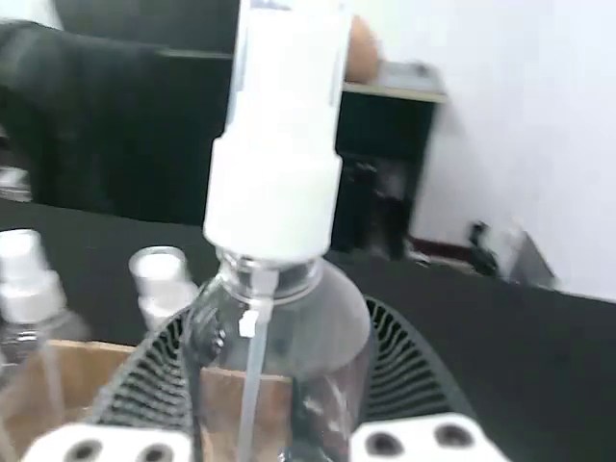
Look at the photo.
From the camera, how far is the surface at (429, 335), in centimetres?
35.0 centimetres.
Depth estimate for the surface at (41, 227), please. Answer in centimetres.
44.4 centimetres.
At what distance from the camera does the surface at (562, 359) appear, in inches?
13.3 inches.
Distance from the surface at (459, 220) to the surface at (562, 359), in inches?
46.7 inches.
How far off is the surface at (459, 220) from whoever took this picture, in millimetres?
1471 millimetres.
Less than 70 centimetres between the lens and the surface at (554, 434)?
Yes.
